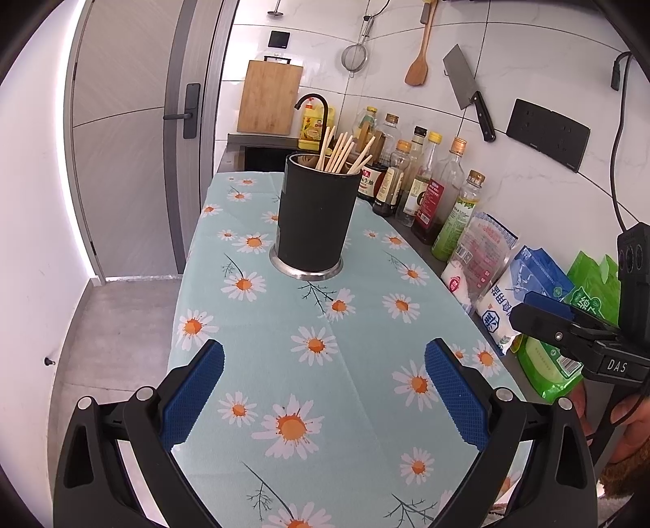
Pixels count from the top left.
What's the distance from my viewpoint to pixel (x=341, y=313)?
Looks like 33.2 centimeters.
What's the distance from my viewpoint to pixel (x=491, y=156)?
Looks like 39.8 centimeters.
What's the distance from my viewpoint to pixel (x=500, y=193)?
Looks like 39.4 centimeters.
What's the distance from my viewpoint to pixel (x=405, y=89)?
Looks like 61.1 centimeters.
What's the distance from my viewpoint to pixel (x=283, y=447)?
Looks like 18.3 centimeters.
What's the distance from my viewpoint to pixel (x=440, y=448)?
Looks like 19.8 centimeters.
